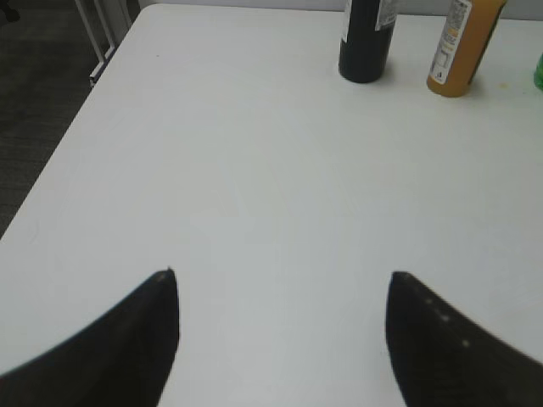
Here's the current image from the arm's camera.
### How far past the fingertips, in the pointing direction, is the dark bottle at [366, 38]?
41.6 cm

### Give the two-axis move, ignoring depth, that centers the gripper on the juice bottle at [461, 47].
20.4 cm right / 5.6 cm up

### Relative to where the hand is now, is the dark bottle at [366, 38] left or right?
right

### Please tell me the depth of the juice bottle at [461, 47] as seen from the camera.
46.4 cm

### camera image wise should i go up or down to be aiming at the dark bottle at [366, 38]
up

